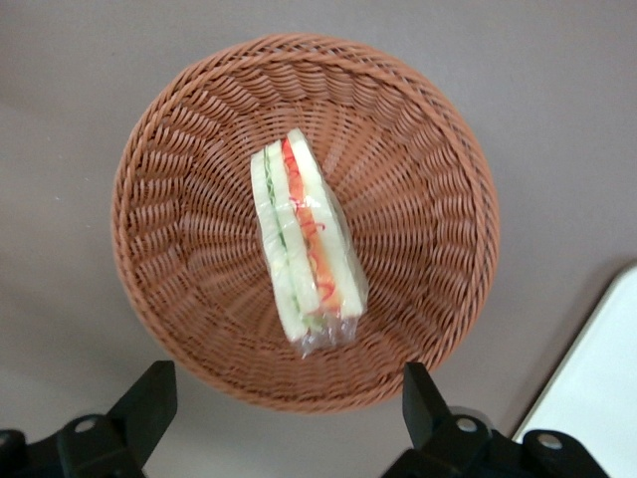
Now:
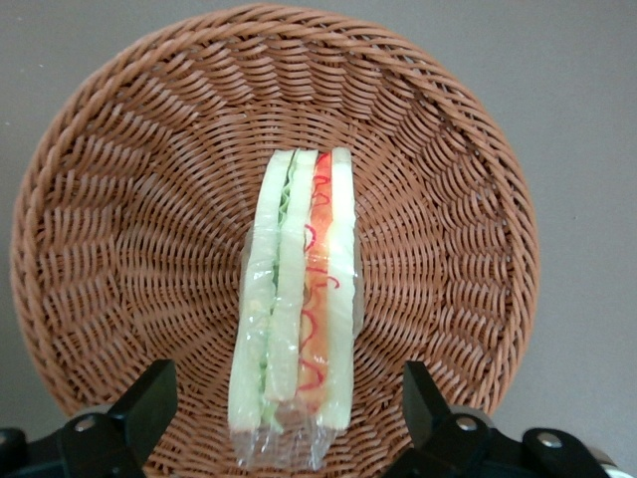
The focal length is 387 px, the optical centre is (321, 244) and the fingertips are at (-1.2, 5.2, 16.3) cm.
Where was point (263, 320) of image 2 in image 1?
[283, 270]
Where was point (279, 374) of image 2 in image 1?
[305, 298]
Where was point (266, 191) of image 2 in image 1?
[255, 187]
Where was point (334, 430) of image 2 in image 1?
[354, 317]
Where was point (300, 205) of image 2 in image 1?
[281, 186]
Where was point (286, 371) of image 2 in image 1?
[309, 294]
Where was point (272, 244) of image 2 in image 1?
[272, 221]
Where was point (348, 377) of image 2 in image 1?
[350, 282]
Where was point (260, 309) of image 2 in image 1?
[279, 265]
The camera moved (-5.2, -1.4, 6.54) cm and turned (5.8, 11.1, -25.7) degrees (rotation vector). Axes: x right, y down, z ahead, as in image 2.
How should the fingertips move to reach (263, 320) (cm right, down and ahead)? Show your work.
Match in image 1: (283, 270)
Lens distortion: small
Without the rotation = (283, 270) rotated by (-5.8, -11.1, 25.7) degrees = (190, 273)
Shift in x = 190 - 263 = -73 px
Pixels from centre = 190 - 321 = -131 px
Depth = (focal length * move right - pixels from centre * move ahead) / shift = (387 * (-5.2) - (-131) * 6.54) / (-73) = (-2012.4 - (-856.74)) / (-73) = -1155.66 / (-73) = 15.8 cm
Right of the camera = (x - centre x) * depth / focal length = (263 - 321) * 15.8 / 387 = -2.4 cm
Down from the camera = (y - centre y) * depth / focal length = (320 - 244) * 15.8 / 387 = 3.1 cm
From the fingertips = (right, down, depth) - fingertips = (-2.4, 3.1, 15.8) - (-1.2, 5.2, 16.3) = (-1.2, -2.1, -0.5) cm
Between the fingers? no
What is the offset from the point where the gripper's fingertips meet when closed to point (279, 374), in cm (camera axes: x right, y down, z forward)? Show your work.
Match in image 1: (305, 298)
Lens distortion: small
Without the rotation = (305, 298) rotated by (-5.8, -11.1, 25.7) degrees = (198, 310)
Shift in x = 198 - 279 = -81 px
Pixels from centre = 198 - 321 = -123 px
Depth = (focal length * move right - pixels from centre * move ahead) / shift = (387 * (-5.2) - (-123) * 6.54) / (-81) = (-2012.4 - (-804.42)) / (-81) = -1207.98 / (-81) = 14.9 cm
Right of the camera = (x - centre x) * depth / focal length = (279 - 321) * 14.9 / 387 = -1.6 cm
Down from the camera = (y - centre y) * depth / focal length = (374 - 244) * 14.9 / 387 = 5.0 cm
From the fingertips = (right, down, depth) - fingertips = (-1.6, 5.0, 14.9) - (-1.2, 5.2, 16.3) = (-0.4, -0.2, -1.4) cm
Between the fingers? yes
